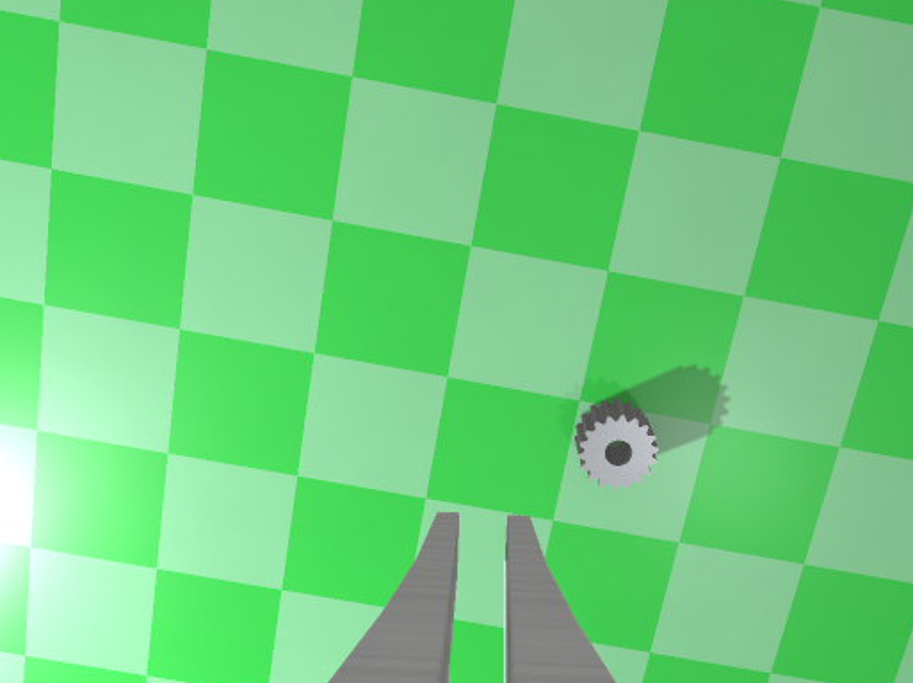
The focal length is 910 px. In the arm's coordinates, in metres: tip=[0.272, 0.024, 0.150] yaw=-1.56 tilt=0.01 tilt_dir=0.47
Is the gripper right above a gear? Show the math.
Gear: at (620, 456)
Where the gripper would land: (494, 289)
Gap right in the picture ≈ 0.042 m
Gap up in the picture ≈ -0.051 m
Picture right, in the arm's axes = (cos(yaw), sin(yaw)) = (cos(-1.56), sin(-1.56)) = (0.011, -1.000)
Picture up, in the arm's axes = (-sin(yaw), cos(yaw)) = (1.000, 0.011)
Move = gap right × picture right + gap up × picture up = 0.042 × (0.011, -1.000) + (-0.051) × (1.000, 0.011) = (-0.051, -0.043) m
Goal = tip + move = (0.272, 0.024) + (-0.051, -0.043) = (0.221, -0.019) m
Distance to move = √((-0.051)² + (-0.043)²) = 0.067 m
Lined up (within 0.02 m)? 0.067 ≥ 0.02, so no
